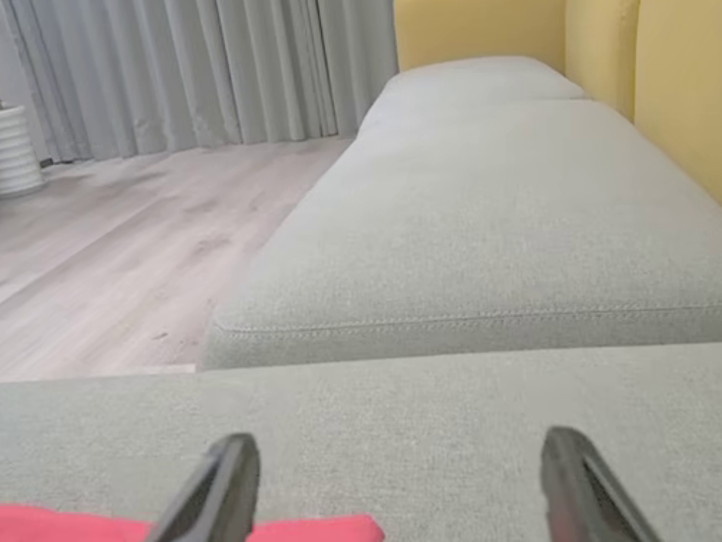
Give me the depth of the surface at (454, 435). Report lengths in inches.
13.4
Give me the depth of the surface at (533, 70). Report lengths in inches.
84.7
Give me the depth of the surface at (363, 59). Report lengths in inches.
144.6
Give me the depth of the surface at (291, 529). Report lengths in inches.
10.0
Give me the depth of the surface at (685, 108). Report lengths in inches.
43.4
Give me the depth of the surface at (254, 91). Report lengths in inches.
149.9
